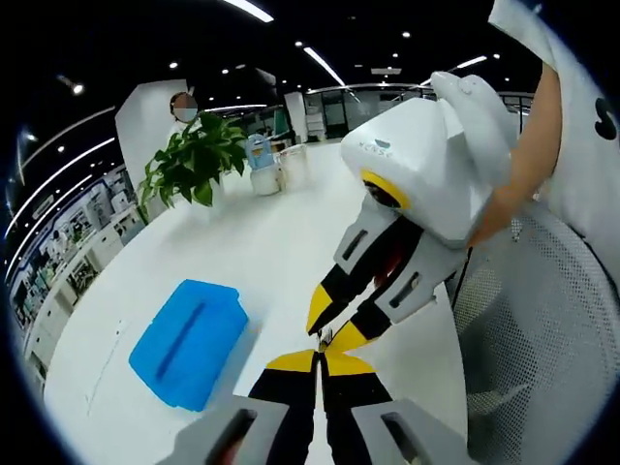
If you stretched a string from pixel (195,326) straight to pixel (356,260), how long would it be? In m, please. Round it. approx. 0.26 m
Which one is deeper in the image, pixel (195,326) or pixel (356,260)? pixel (195,326)
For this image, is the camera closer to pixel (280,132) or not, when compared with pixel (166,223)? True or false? false
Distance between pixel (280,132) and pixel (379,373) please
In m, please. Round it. approx. 1.94 m
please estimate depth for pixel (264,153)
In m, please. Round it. approx. 0.57 m
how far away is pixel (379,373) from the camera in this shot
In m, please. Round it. approx. 0.18 m
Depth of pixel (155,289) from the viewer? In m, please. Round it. approx. 0.34 m
